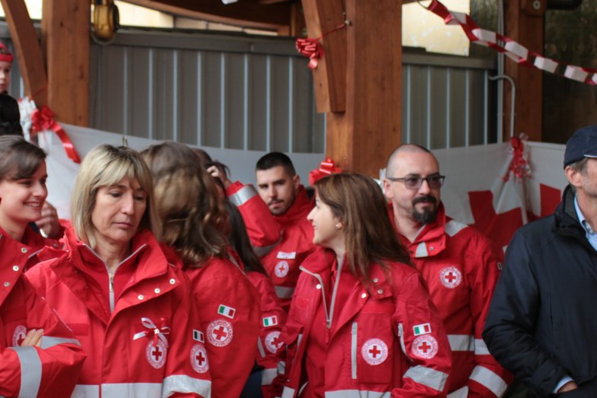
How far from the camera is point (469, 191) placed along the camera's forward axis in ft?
24.8

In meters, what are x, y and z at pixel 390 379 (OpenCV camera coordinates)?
(0.32, 0.63, 3.62)

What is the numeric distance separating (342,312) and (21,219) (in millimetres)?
1189

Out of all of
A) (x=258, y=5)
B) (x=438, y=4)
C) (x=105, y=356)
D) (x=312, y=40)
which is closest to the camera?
(x=105, y=356)

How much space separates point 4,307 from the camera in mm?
2938

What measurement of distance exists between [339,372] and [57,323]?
110cm

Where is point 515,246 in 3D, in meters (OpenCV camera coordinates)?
(0.80, 0.18, 3.88)

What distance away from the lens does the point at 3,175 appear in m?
3.54

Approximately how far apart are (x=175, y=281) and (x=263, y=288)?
983mm

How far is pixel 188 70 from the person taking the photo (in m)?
8.60

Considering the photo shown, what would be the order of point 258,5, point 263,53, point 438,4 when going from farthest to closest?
point 258,5 > point 263,53 > point 438,4

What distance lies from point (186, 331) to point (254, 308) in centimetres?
38

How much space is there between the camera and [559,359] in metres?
3.71

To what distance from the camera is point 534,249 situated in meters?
3.81

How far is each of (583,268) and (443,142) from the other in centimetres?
619

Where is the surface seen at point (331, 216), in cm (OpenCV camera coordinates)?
(12, 6, 371)

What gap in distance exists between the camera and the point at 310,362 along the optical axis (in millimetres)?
3705

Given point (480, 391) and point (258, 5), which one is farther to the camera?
point (258, 5)

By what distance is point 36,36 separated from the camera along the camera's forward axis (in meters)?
7.30

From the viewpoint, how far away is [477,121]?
1006 cm

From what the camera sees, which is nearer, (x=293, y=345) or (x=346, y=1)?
(x=293, y=345)

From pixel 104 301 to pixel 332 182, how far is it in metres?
1.08

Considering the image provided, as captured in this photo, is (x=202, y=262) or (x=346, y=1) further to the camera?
(x=346, y=1)
